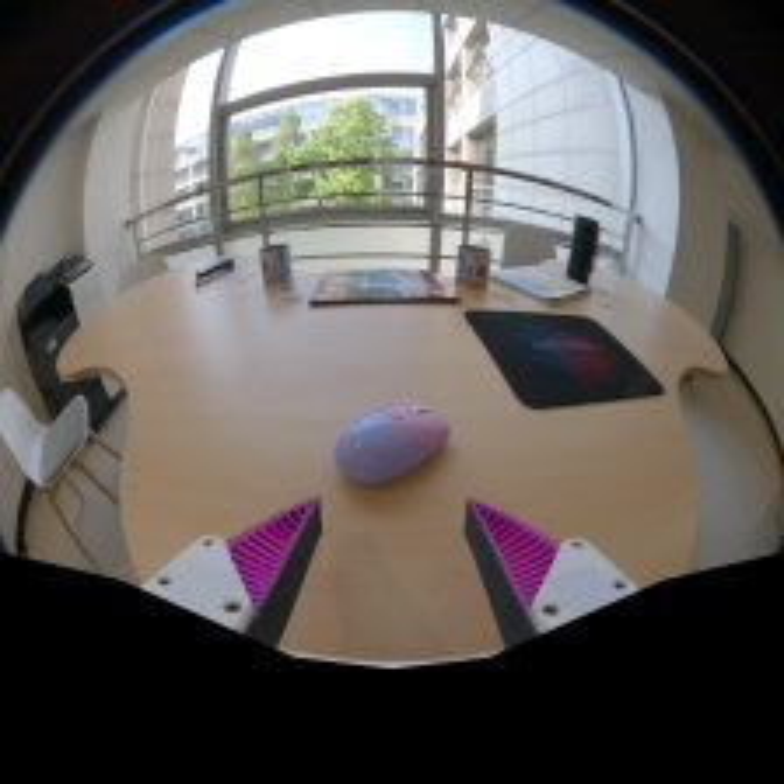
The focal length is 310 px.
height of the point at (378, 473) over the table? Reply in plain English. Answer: It's 1.6 centimeters up.
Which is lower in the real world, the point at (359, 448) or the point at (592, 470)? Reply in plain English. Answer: It's the point at (592, 470).
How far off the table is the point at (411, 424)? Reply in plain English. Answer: Its height is 3.5 centimeters.
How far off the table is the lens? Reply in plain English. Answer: It's 20.3 centimeters up.
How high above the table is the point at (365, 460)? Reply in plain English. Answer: Its height is 2.4 centimeters.
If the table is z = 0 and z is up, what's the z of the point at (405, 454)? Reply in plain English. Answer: Its height is 2.3 centimeters.
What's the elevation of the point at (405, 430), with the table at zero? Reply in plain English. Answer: Its height is 3.4 centimeters.
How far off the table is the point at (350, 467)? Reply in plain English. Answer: Its height is 1.9 centimeters.
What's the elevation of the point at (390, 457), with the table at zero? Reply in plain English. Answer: Its height is 2.4 centimeters.
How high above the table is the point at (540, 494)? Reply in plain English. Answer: Its height is 0.0 centimeters.
